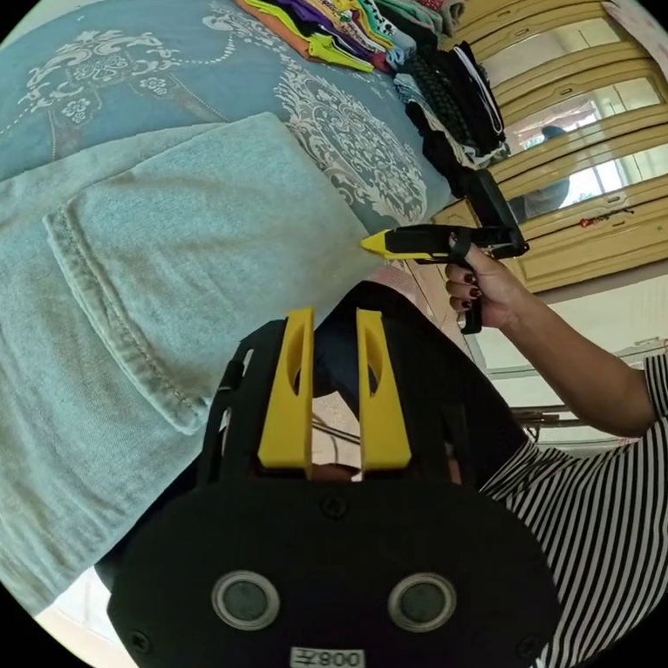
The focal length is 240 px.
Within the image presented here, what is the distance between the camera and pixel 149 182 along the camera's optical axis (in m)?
0.16

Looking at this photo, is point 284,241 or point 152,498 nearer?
point 152,498

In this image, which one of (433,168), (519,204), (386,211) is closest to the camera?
(386,211)

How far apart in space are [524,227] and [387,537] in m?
1.71

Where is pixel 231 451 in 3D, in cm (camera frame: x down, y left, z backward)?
(3.5, 3.0, -6.4)

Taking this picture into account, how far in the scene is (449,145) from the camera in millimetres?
620

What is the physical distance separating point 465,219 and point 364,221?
1.40 m

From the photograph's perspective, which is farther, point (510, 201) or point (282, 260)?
point (510, 201)

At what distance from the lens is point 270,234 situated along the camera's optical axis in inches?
9.38

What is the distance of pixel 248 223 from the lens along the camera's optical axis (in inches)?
8.87

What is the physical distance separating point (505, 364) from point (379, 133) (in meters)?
1.93

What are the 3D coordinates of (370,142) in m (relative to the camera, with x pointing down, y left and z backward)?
(-0.409, -0.078, -0.425)

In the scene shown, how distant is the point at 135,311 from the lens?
0.512 ft

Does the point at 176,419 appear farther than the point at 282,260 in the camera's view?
No

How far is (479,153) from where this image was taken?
665 millimetres

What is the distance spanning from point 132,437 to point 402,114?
1009mm

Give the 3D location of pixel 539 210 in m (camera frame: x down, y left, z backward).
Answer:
(-0.721, -1.234, -1.034)

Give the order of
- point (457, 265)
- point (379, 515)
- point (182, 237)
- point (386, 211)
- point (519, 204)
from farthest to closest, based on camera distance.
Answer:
point (519, 204)
point (386, 211)
point (457, 265)
point (182, 237)
point (379, 515)

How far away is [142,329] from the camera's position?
0.16m

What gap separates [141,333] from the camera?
0.16m

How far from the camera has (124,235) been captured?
153mm

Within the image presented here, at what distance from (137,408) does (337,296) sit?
0.730 feet

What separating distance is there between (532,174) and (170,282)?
1649 mm
